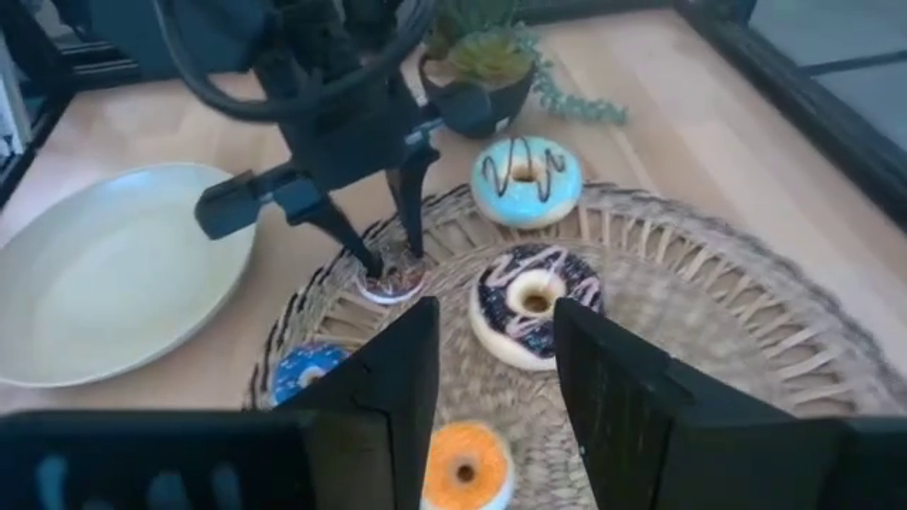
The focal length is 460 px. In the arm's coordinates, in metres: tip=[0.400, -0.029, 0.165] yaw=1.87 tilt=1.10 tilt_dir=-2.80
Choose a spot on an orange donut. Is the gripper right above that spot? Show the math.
Orange donut: pixel (471, 473)
Going straight down, the gripper lands at: (493, 499)
Error right in the picture ≈ -0.011 m
Error up in the picture ≈ 0.013 m
Picture right, in the arm's axes = (cos(yaw), sin(yaw)) = (cos(1.87), sin(1.87)) = (-0.295, 0.956)
Picture up, in the arm's axes = (-sin(yaw), cos(yaw)) = (-0.956, -0.295)
Move = error right * picture right + error up * picture up = -0.011 * (-0.295, 0.956) + 0.013 * (-0.956, -0.295) = (-0.009, -0.014) m
New position = tip + move = (0.400, -0.029) + (-0.009, -0.014) = (0.391, -0.043) m
Distance to move = sqrt((-0.009)^2 + (-0.014)^2) = 0.017 m
Lined up (within 0.02 m)? 0.017 < 0.02, so yes
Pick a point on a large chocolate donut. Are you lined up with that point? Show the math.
Large chocolate donut: pixel (536, 274)
Going straight down, the gripper lands at: (493, 499)
Error right in the picture ≈ 0.032 m
Error up in the picture ≈ 0.119 m
Picture right, in the arm's axes = (cos(yaw), sin(yaw)) = (cos(1.87), sin(1.87)) = (-0.295, 0.956)
Picture up, in the arm's axes = (-sin(yaw), cos(yaw)) = (-0.956, -0.295)
Move = error right * picture right + error up * picture up = 0.032 * (-0.295, 0.956) + 0.119 * (-0.956, -0.295) = (-0.123, -0.005) m
New position = tip + move = (0.400, -0.029) + (-0.123, -0.005) = (0.277, -0.034) m
Distance to move = sqrt((-0.123)^2 + (-0.005)^2) = 0.123 m
Lined up (within 0.02 m)? 0.123 >= 0.02, so no
